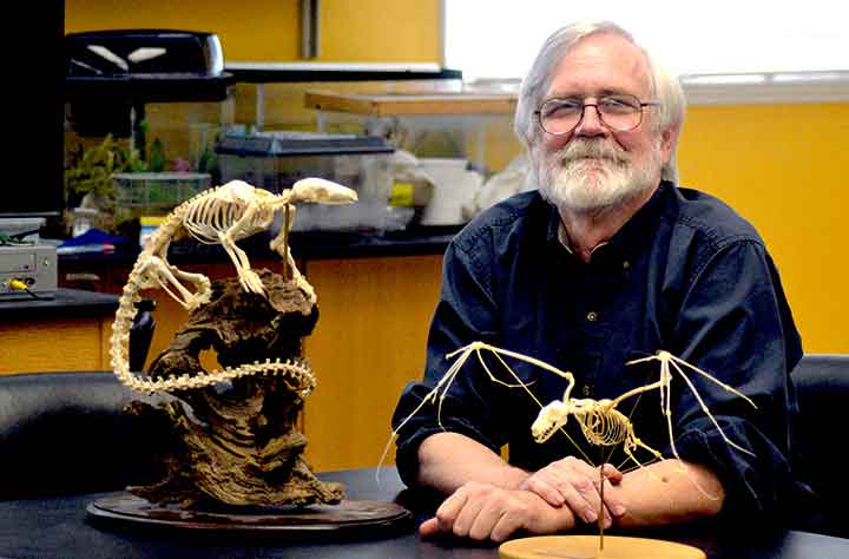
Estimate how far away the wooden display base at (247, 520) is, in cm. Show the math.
Endpoints: (85, 507), (410, 518)
Real size ≈ 31.1 cm
Size in the image = sqrt((410 - 85)^2 + (518 - 507)^2) = 325 px
Focal length ≈ 2510 px
Distance = focal length * real size / size in the image = 2510 * 31.1 / 325 = 240.2 cm
